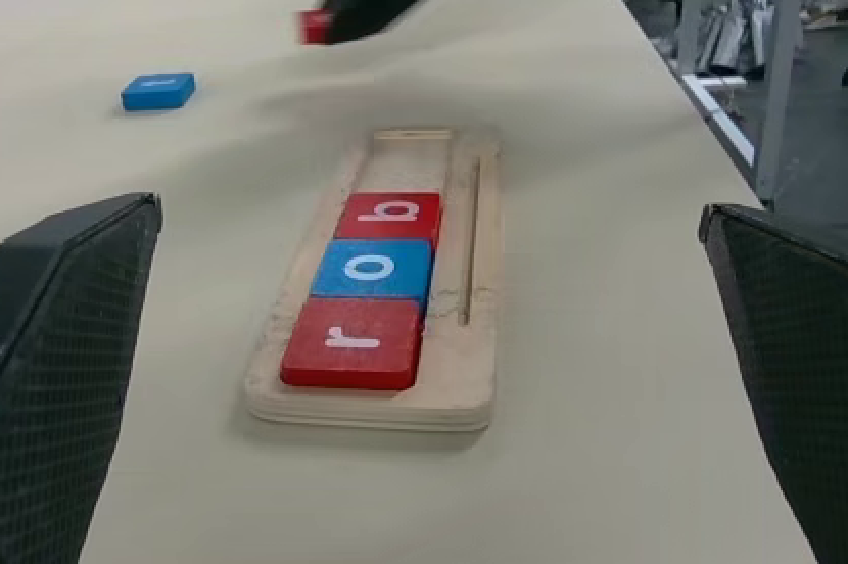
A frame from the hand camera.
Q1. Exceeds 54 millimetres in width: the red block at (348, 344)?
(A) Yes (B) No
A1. B

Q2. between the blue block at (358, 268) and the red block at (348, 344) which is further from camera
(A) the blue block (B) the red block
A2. A

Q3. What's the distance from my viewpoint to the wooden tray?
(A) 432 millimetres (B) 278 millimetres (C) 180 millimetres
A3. C

